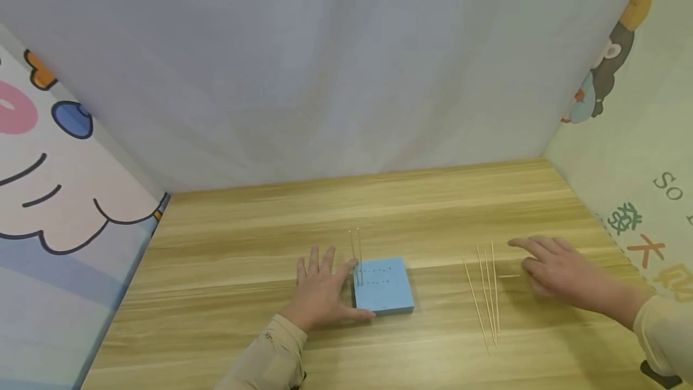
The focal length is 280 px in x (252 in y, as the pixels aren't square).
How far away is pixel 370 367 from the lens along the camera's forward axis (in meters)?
0.446

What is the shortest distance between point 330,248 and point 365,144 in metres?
0.305

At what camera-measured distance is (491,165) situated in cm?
71.5

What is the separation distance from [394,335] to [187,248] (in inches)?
18.74

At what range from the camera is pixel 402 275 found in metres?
0.504

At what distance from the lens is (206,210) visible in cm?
68.0

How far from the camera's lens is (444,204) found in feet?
2.091

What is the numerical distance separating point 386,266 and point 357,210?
0.572 feet

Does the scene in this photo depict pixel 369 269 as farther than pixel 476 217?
No

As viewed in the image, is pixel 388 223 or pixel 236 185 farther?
pixel 236 185

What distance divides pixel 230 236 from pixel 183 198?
21.4cm

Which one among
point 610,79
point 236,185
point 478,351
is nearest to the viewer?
point 478,351

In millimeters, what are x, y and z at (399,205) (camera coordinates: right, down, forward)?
(112, 24, 643)

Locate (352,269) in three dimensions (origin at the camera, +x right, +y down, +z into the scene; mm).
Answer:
(2, 148, 505)

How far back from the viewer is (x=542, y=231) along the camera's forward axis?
58.8 cm

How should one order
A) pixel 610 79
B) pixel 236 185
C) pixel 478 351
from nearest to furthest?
pixel 478 351 → pixel 610 79 → pixel 236 185

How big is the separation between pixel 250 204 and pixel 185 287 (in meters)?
0.235

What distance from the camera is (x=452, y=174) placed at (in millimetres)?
692

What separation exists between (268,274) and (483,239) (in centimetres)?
45.8

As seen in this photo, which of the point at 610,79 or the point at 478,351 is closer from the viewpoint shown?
the point at 478,351

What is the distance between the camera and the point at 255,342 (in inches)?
14.00

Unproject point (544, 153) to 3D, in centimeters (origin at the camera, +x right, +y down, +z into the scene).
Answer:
(49.8, -12.2, 71.3)

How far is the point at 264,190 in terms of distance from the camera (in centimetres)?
70.7
